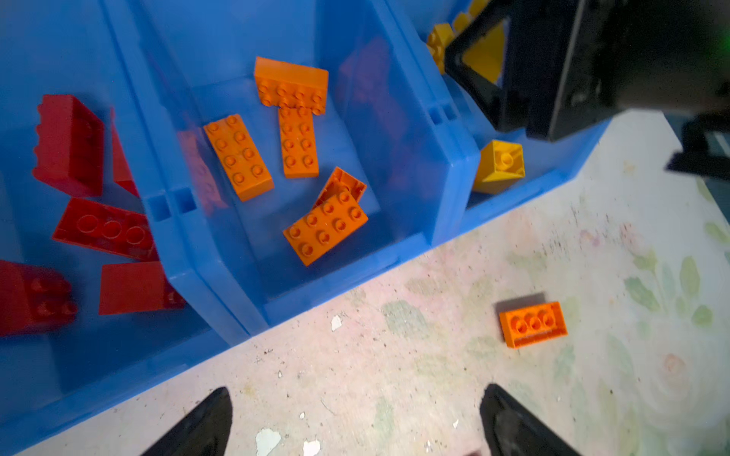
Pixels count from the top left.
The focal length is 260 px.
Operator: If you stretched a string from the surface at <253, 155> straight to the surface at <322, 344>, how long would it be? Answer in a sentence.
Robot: The direct distance between the surface at <253, 155> and the surface at <322, 344> works out to 0.16 m.
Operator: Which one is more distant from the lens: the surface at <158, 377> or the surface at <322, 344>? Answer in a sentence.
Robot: Between the surface at <158, 377> and the surface at <322, 344>, the greater distance from the camera belongs to the surface at <322, 344>.
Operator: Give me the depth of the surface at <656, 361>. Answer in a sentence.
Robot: The z-distance from the camera to the surface at <656, 361> is 0.29 m.
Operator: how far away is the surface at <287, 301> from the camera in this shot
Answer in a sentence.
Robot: The surface at <287, 301> has a depth from the camera of 0.17 m.
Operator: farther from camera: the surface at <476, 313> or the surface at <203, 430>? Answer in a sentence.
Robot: Between the surface at <476, 313> and the surface at <203, 430>, the object deeper in the scene is the surface at <476, 313>.
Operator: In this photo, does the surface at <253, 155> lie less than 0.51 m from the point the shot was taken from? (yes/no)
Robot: Yes
